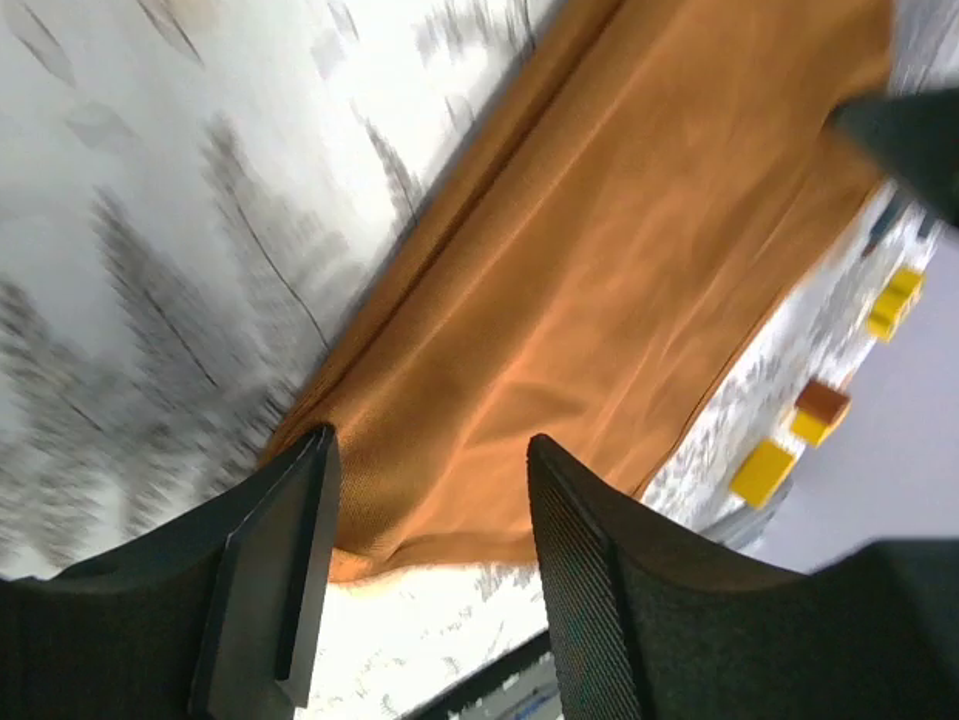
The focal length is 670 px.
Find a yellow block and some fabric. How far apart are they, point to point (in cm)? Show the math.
Yellow block: at (766, 468), depth: about 50.9 cm
Fabric: at (647, 201), depth: about 19.0 cm
Difference in the image plane: about 23.5 cm
Depth difference = 50.9 - 19.0 = 31.9 cm
Straight-line distance = sqrt(difference in the image plane^2 + depth difference^2) = sqrt(23.5^2 + 31.9^2) = 39.6 cm
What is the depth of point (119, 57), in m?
0.09
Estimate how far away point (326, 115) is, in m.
0.11
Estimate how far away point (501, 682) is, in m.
0.37
